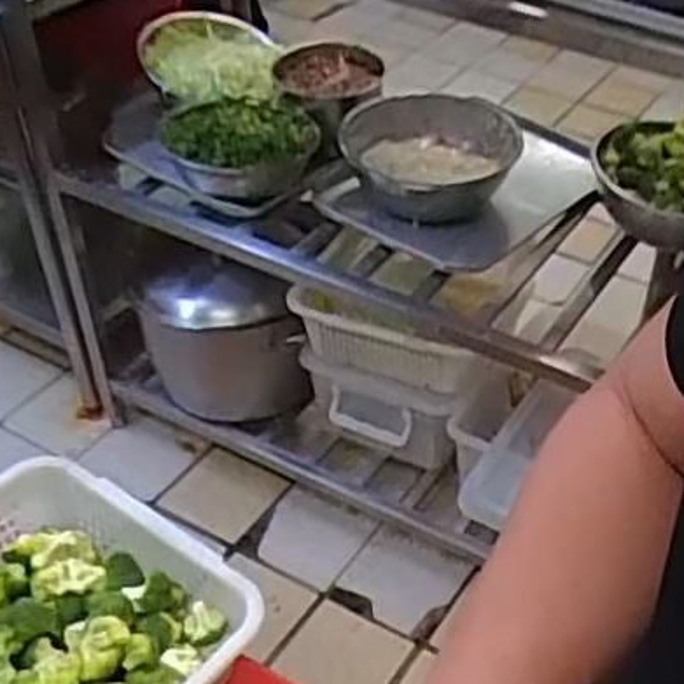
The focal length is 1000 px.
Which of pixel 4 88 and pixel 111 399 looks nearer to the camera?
pixel 4 88

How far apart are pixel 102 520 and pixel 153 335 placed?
57.0 centimetres

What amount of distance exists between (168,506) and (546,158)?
2.855 feet

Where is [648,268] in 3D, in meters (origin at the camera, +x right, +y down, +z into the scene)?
(0.503, -0.119, 1.624)

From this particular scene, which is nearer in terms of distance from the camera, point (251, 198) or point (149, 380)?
point (251, 198)

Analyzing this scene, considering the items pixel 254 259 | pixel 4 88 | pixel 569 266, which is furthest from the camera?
pixel 569 266

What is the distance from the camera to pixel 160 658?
0.912 meters

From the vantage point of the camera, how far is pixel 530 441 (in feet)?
4.899

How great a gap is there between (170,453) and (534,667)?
153.0 centimetres

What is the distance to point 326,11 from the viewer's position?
2.866m

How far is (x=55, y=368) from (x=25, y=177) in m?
0.476

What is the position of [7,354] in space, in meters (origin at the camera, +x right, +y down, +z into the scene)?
(-0.651, 0.033, 2.042)

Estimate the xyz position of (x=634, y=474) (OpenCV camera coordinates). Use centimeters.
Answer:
(12.7, 5.8, 42.0)

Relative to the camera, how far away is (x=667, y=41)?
1.007m

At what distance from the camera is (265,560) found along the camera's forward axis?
5.876 ft

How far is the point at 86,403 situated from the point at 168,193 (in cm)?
60.9

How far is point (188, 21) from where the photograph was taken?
161.4 centimetres

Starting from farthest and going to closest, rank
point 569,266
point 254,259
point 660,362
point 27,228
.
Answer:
point 569,266, point 27,228, point 254,259, point 660,362

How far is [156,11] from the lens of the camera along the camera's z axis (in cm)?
159.3

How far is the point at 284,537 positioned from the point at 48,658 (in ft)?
2.801

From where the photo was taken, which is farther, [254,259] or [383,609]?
[383,609]

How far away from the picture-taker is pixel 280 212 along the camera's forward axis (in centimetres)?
155.7

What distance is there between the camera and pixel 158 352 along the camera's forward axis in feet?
5.545
